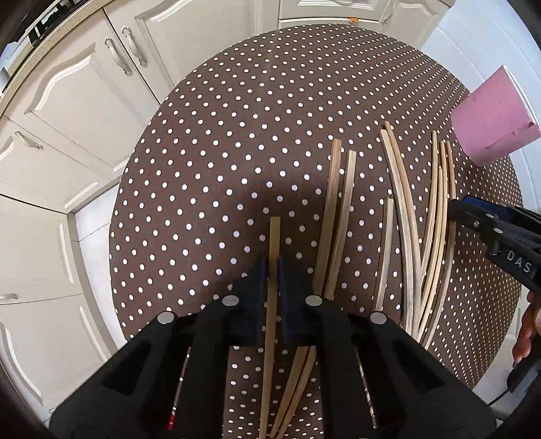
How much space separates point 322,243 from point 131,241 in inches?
5.25

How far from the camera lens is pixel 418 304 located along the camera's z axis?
11.8 centimetres

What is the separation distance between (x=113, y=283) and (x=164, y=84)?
571mm

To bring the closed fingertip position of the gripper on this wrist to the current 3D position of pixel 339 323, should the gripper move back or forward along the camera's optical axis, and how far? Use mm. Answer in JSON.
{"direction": "back", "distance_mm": 67}

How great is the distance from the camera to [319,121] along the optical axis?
0.472 ft

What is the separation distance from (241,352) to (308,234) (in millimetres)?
92

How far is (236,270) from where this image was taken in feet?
0.408

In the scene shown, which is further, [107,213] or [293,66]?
[107,213]

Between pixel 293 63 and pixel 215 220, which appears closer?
pixel 215 220

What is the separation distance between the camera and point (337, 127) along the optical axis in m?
0.144

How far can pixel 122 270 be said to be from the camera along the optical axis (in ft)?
0.396

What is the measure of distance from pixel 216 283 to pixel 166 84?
1.951ft

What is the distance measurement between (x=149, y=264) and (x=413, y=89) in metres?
0.291

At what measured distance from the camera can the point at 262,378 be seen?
0.112 meters

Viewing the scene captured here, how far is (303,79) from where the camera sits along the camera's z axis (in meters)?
0.151

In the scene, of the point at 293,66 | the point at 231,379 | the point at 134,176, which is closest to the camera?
the point at 231,379

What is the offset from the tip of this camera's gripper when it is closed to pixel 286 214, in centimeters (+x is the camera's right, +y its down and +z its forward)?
(0.9, -3.1, 0.1)

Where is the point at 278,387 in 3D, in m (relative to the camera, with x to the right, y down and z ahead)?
(0.005, 0.130, 0.110)

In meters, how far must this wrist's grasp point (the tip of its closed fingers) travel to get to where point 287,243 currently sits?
0.017

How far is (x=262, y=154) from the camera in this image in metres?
0.138

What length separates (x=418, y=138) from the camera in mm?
147

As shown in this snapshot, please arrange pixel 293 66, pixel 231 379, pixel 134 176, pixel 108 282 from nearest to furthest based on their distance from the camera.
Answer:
pixel 231 379 → pixel 134 176 → pixel 293 66 → pixel 108 282

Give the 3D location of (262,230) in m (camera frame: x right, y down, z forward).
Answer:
(-0.006, 0.014, 0.129)

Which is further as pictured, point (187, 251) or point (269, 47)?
point (269, 47)

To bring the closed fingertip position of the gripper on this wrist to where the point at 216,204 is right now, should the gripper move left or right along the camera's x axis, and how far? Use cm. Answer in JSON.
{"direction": "left", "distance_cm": 3.5}

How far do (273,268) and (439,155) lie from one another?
18.1cm

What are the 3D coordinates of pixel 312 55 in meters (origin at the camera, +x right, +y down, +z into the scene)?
(0.039, -0.146, 0.158)
